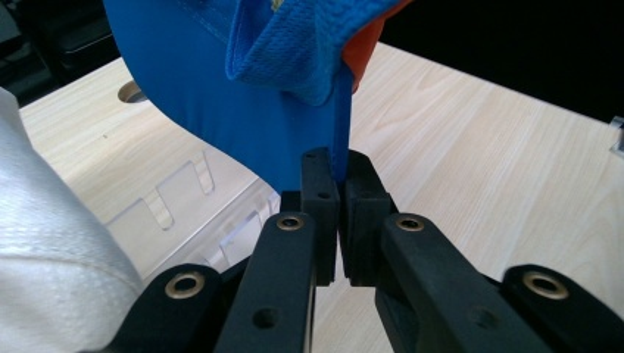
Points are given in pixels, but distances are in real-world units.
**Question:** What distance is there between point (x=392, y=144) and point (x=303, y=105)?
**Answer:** 20.3 cm

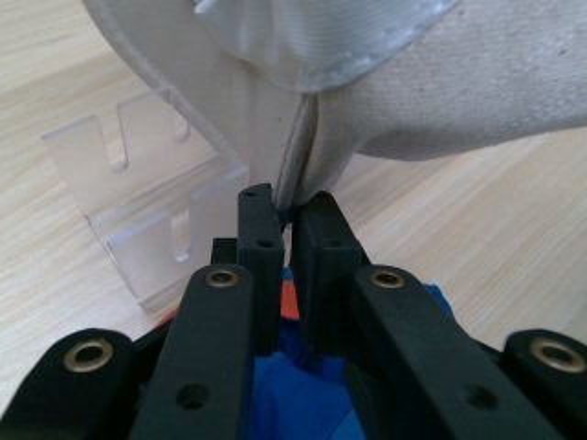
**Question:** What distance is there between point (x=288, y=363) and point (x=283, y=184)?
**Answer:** 8.4 cm

